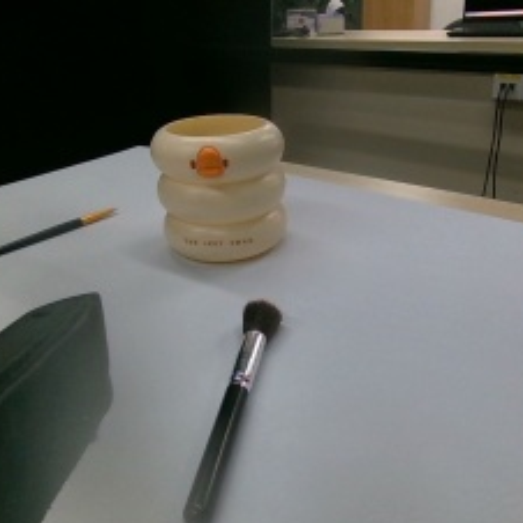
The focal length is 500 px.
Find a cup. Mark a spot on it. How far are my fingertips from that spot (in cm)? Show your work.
Where the fingertips would meet: pixel (347, 306), depth ≈ 11.2 cm
Cup: pixel (216, 202), depth ≈ 36.5 cm
Forward = object depth - fingertip depth = 36.5 - 11.2 = 25.3 cm
Right of the fingertips ≈ -7.5 cm
Down from the fingertips ≈ -6.1 cm
Distance = sqrt(forward^2 + right^2 + down^2) = sqrt(25.3^2 + (-7.5)^2 + (-6.1)^2) = 27.1 cm
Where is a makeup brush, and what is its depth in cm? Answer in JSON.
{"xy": [227, 426], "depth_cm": 23.2}
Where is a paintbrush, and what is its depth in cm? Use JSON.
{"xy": [35, 239], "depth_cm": 44.7}
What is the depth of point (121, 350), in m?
0.30
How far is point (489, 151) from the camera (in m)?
1.49
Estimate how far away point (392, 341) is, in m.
0.30
